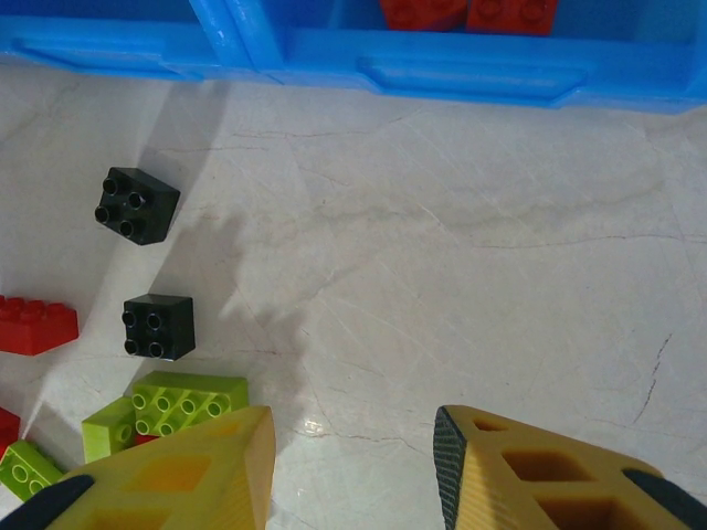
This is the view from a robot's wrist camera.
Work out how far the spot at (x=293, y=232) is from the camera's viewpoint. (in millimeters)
about 226 mm
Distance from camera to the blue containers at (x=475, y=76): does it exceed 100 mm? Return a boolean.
true
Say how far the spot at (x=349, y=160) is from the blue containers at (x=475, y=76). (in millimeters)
about 78 mm
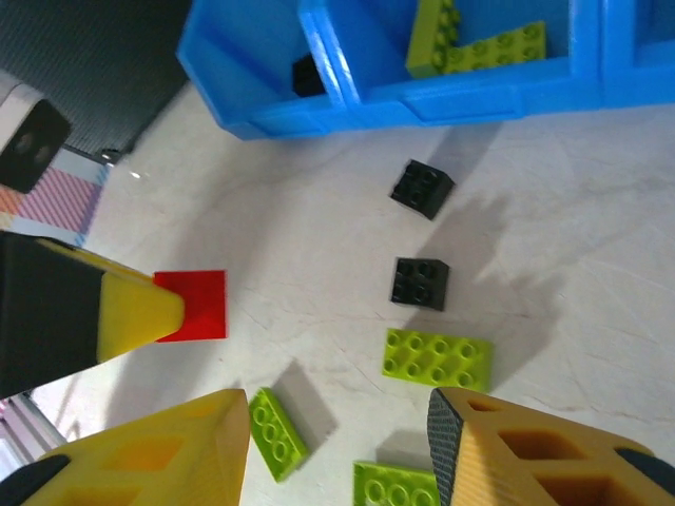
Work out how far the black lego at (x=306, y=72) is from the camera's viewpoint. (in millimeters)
about 375 mm
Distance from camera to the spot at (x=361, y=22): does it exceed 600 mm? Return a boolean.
false
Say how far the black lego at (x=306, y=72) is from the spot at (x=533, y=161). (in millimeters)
about 216 mm
